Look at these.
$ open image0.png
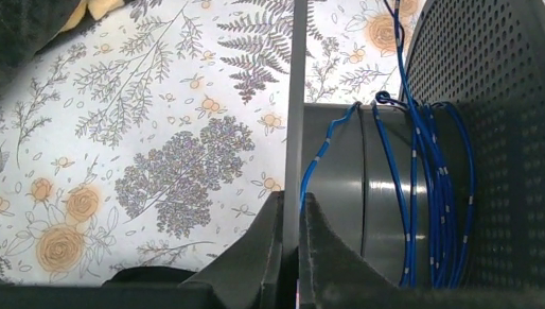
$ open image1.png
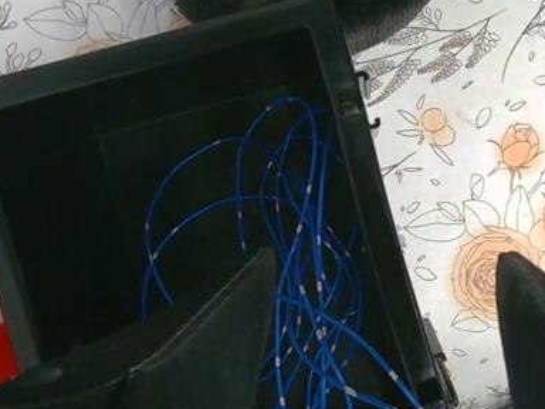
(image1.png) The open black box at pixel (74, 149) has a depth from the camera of 24.9 centimeters.
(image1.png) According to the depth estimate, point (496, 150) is 24.7 centimeters from the camera.
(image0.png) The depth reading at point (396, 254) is 15.9 centimeters.
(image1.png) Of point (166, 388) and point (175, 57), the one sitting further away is point (175, 57).
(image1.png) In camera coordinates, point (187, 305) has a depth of 11.1 centimeters.
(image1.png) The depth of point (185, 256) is 26.7 centimeters.
